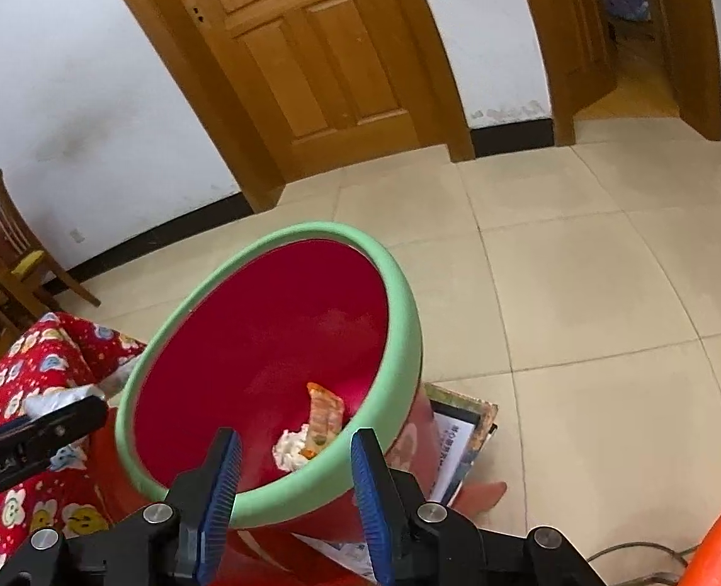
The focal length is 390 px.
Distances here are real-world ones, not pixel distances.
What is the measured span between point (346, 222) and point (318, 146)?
0.522 m

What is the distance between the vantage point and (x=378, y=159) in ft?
5.542

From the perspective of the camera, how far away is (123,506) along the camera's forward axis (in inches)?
8.08

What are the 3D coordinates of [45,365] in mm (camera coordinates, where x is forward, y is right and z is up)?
(304, -326, -67)

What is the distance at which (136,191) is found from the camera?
5.379 feet

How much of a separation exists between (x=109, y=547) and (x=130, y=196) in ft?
6.573

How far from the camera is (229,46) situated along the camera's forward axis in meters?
1.345

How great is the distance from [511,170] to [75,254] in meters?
2.359

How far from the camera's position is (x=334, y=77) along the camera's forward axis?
145.7 cm

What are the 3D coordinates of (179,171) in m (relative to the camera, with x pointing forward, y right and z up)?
(1.569, -0.793, 0.575)

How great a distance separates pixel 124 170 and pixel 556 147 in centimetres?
189.9

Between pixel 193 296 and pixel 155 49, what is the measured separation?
139.8cm

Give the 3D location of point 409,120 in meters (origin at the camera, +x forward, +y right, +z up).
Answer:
(1.569, 0.232, 0.746)

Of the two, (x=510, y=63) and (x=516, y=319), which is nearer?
(x=516, y=319)

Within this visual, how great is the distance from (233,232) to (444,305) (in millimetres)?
1084

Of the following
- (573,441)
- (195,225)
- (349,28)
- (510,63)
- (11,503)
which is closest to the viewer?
(11,503)

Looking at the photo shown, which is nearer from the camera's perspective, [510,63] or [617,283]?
[617,283]

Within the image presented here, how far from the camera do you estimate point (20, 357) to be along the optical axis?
13.99 inches

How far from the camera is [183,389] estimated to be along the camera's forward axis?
0.332 metres

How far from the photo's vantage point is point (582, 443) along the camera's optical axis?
1.988ft

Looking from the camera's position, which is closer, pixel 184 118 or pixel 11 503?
pixel 11 503

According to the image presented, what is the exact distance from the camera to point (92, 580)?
0.048 metres

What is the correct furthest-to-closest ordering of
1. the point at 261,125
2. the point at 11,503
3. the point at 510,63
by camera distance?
the point at 261,125, the point at 510,63, the point at 11,503
